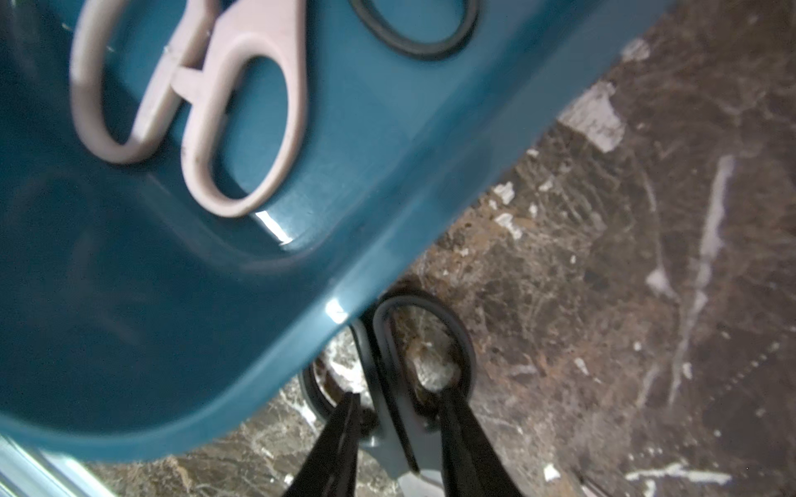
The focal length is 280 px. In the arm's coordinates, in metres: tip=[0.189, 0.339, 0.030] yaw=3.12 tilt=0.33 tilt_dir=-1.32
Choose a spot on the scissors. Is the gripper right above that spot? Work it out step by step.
Scissors: pixel (258, 28)
Going straight down, the gripper lands at: (399, 385)
Error right in the image ~ -0.040 m
Error up in the image ~ 0.110 m
Image right, in the arm's axes = (cos(yaw), sin(yaw)) = (cos(3.12), sin(3.12)) = (-1.000, 0.022)
Image up, in the arm's axes = (-sin(yaw), cos(yaw)) = (-0.022, -1.000)
Move = error right * image right + error up * image up = -0.040 * (-1.000, 0.022) + 0.110 * (-0.022, -1.000) = (0.038, -0.111) m
Target = tip + move = (0.189, 0.339) + (0.038, -0.111) = (0.227, 0.228) m
Distance to move = sqrt(0.038**2 + (-0.111)**2) = 0.117 m
Lined up (within 0.02 m)? 0.117 >= 0.02, so no
